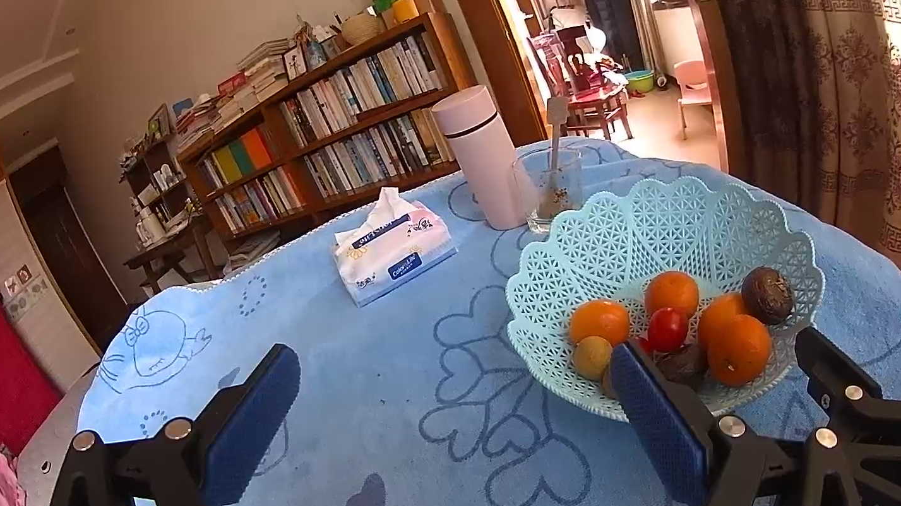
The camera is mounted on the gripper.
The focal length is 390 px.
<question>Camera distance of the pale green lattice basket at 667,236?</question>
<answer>Approximately 28.9 centimeters.</answer>
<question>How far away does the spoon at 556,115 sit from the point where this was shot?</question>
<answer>Roughly 41.0 centimeters.</answer>
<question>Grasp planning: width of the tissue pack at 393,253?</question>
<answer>Probably around 12.5 centimeters.</answer>
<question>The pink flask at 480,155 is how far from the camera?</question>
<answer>Roughly 40.0 centimeters from the viewpoint.</answer>
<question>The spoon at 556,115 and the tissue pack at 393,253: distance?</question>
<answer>approx 23.5 centimeters</answer>
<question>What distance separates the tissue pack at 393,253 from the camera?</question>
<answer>It's roughly 40.7 centimeters from the lens.</answer>
